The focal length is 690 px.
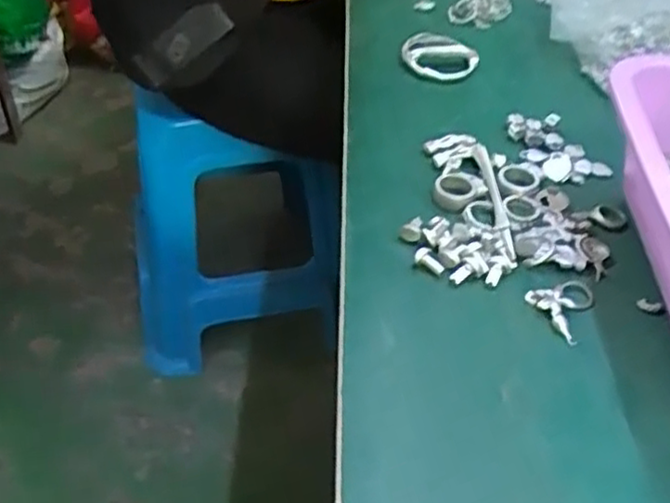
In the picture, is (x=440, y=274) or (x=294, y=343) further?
(x=294, y=343)

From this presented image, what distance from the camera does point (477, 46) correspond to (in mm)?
574

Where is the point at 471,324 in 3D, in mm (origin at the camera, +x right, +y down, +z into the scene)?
(69, 37, 347)

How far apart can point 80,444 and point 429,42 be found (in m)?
0.872

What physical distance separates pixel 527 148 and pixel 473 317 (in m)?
0.166

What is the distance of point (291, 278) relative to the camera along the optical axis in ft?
3.636

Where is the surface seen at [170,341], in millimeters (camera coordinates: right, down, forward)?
(-281, 153, 1168)

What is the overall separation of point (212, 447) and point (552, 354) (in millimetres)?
858

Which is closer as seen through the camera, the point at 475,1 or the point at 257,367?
the point at 475,1

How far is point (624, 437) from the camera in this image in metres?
0.305

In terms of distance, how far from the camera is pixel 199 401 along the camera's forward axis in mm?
1178

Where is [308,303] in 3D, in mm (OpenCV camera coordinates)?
(-44, 85, 1130)

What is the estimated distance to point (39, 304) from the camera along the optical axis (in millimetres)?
1323

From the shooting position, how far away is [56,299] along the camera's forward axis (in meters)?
1.336

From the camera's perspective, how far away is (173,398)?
1184 millimetres

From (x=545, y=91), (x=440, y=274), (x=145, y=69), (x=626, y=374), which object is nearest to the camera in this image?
(x=626, y=374)

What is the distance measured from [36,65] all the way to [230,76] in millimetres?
964

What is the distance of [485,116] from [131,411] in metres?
0.909

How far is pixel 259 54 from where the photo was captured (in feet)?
2.765

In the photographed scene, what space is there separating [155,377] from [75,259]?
1.285ft

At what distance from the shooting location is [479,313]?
1.166 feet

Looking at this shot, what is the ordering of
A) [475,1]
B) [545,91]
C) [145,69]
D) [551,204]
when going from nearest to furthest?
[551,204] → [545,91] → [475,1] → [145,69]

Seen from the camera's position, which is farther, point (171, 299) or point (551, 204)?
point (171, 299)
